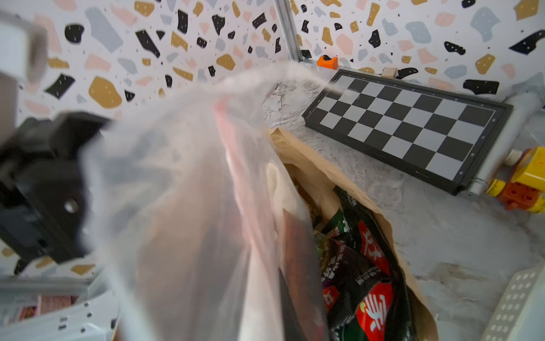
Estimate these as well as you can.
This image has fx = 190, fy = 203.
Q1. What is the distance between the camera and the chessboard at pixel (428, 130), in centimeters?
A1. 37.8 cm

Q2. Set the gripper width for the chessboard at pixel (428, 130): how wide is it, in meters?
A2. 0.185 m

